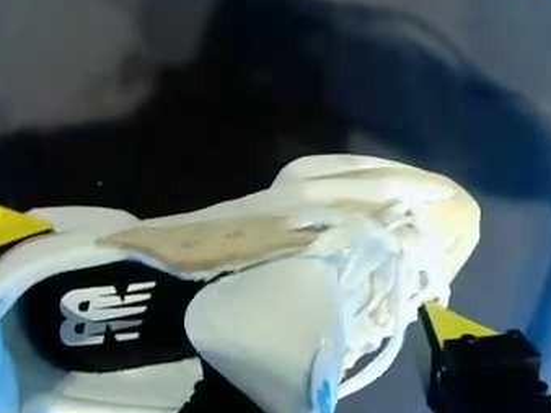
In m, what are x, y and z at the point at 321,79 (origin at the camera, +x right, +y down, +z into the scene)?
(0.027, -0.080, 0.205)

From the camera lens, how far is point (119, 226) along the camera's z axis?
17.5cm

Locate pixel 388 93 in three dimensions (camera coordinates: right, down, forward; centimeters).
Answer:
(7.6, -7.8, 21.9)

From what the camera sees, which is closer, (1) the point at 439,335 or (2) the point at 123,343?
(1) the point at 439,335

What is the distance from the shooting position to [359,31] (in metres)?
0.206

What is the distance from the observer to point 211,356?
85 millimetres

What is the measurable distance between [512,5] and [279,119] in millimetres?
276

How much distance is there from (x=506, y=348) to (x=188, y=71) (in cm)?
19.6

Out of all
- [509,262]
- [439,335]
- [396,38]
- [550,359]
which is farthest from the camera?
[550,359]

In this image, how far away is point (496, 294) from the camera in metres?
0.280

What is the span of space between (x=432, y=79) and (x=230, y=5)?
158mm

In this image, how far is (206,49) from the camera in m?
0.184

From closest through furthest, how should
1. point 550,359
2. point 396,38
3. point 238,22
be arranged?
point 238,22 → point 396,38 → point 550,359

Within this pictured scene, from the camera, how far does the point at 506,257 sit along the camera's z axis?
278mm

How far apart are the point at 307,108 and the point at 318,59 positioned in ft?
0.108

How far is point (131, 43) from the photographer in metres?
0.171

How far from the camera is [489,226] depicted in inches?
10.41

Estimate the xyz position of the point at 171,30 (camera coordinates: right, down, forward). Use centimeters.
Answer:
(-6.7, -9.8, 17.6)

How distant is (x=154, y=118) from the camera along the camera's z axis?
183 millimetres

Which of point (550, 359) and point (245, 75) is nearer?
point (245, 75)

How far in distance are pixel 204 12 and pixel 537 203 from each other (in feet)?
1.163

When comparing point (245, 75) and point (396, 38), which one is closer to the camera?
point (245, 75)

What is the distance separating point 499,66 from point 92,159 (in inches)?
13.05
